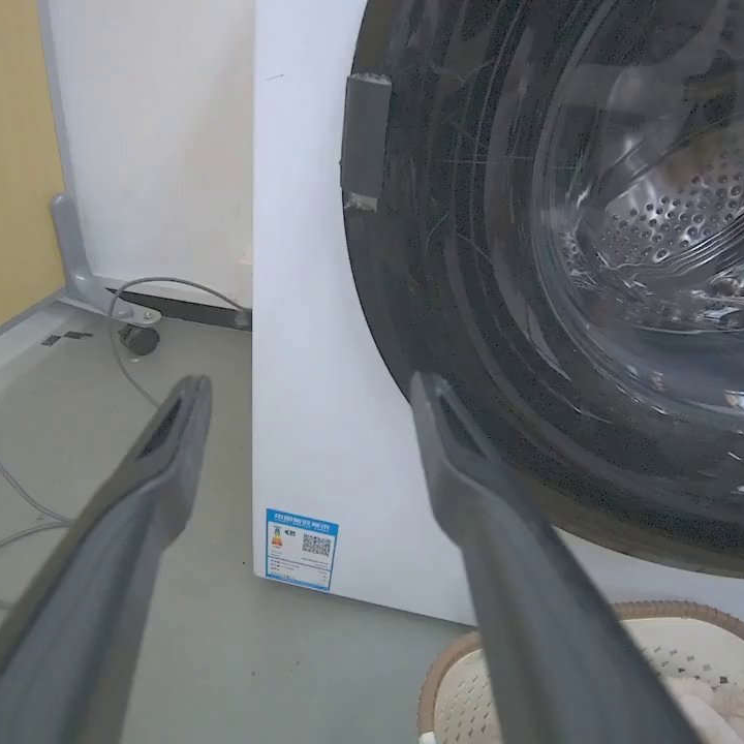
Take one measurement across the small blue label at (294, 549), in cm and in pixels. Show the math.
Physical size ≈ 6.9 cm
Edge pixels: (264, 546), (335, 555)
Apparent size = sqrt((335 - 264)^2 + (555 - 546)^2) = 72 px
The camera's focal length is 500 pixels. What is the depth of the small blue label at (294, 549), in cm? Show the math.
Distance from the camera = focal length * physical size / apparent size = 500 * 6.9 / 72 = 47.9 cm
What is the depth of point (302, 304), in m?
0.33
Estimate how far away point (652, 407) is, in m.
0.32
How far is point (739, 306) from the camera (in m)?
0.31
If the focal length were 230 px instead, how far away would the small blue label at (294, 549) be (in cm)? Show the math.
Distance from the camera = focal length * physical size / apparent size = 230 * 6.9 / 72 = 22.0 cm
